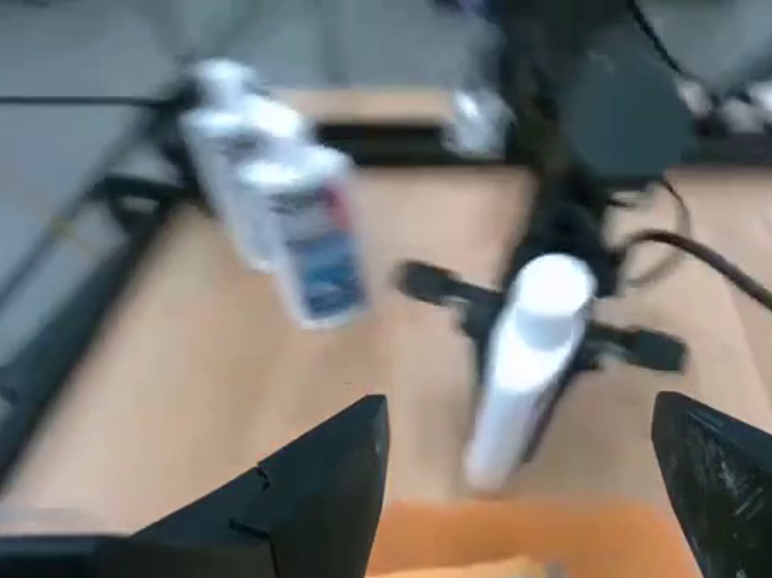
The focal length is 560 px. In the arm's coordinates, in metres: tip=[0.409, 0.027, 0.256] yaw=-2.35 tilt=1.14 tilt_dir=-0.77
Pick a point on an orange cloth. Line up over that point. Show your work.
Orange cloth: at (616, 546)
Going straight down, the gripper lands: below the image
Error right in the image ~ 0.070 m
Error up in the image ~ 0.067 m
Image right, in the arm's axes = (cos(yaw), sin(yaw)) = (cos(-2.35), sin(-2.35)) = (-0.703, -0.711)
Image up, in the arm's axes = (-sin(yaw), cos(yaw)) = (0.711, -0.703)
Move = error right * image right + error up * image up = 0.070 * (-0.703, -0.711) + 0.067 * (0.711, -0.703) = (-0.002, -0.097) m
Goal = tip + move = (0.409, 0.027) + (-0.002, -0.097) = (0.407, -0.070) m
Distance to move = sqrt((-0.002)**2 + (-0.097)**2) = 0.097 m
Lined up to begin with (within 0.02 m)? 0.097 >= 0.02, so no
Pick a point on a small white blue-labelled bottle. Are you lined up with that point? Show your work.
Small white blue-labelled bottle: at (299, 179)
Going straight down, the gripper lands: below the image
Error right in the image ~ -0.119 m
Error up in the image ~ 0.249 m
Image right, in the arm's axes = (cos(yaw), sin(yaw)) = (cos(-2.35), sin(-2.35)) = (-0.703, -0.711)
Image up, in the arm's axes = (-sin(yaw), cos(yaw)) = (0.711, -0.703)
Move = error right * image right + error up * image up = -0.119 * (-0.703, -0.711) + 0.249 * (0.711, -0.703) = (0.261, -0.090) m
Goal = tip + move = (0.409, 0.027) + (0.261, -0.090) = (0.670, -0.063) m
Distance to move = sqrt(0.261**2 + (-0.090)**2) = 0.276 m
Lined up (within 0.02 m)? 0.276 >= 0.02, so no
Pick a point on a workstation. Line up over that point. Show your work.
Workstation: at (199, 383)
Going straight down, the gripper lands: below the image
Error right in the image ~ -0.222 m
Error up in the image ~ 0.205 m
Image right, in the arm's axes = (cos(yaw), sin(yaw)) = (cos(-2.35), sin(-2.35)) = (-0.703, -0.711)
Image up, in the arm's axes = (-sin(yaw), cos(yaw)) = (0.711, -0.703)
Move = error right * image right + error up * image up = -0.222 * (-0.703, -0.711) + 0.205 * (0.711, -0.703) = (0.302, 0.014) m
Goal = tip + move = (0.409, 0.027) + (0.302, 0.014) = (0.711, 0.041) m
Distance to move = sqrt(0.302**2 + 0.014**2) = 0.302 m
Lined up to begin with (within 0.02 m)? 0.302 >= 0.02, so no
